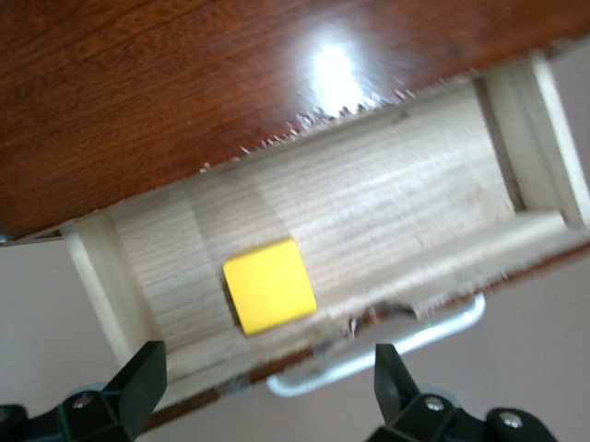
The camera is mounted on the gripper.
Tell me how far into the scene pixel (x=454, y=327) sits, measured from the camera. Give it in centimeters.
25.3 cm
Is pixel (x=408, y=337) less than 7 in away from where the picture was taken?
no
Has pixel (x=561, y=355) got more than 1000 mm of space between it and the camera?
no
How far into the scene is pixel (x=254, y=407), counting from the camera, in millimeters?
397 mm
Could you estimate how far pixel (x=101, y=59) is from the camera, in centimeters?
17.8 cm
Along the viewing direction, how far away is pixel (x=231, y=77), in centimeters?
18.2 cm
